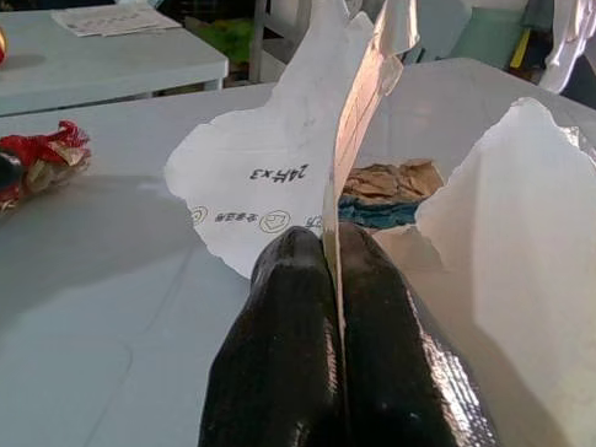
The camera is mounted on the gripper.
Operator: The torn white paper near <251, 183> — depth?
Robot: 0.155 m
Operator: nearer the camera? point <44, 98> or point <96, 420>
Robot: point <96, 420>
Operator: depth from camera for point <481, 272>
Robot: 0.105 m
Operator: depth from camera for point <22, 435>
Robot: 0.179 m
Operator: Judging from the image, how far is point <82, 330> from the torn white paper near <251, 183>?
Robot: 0.121 m
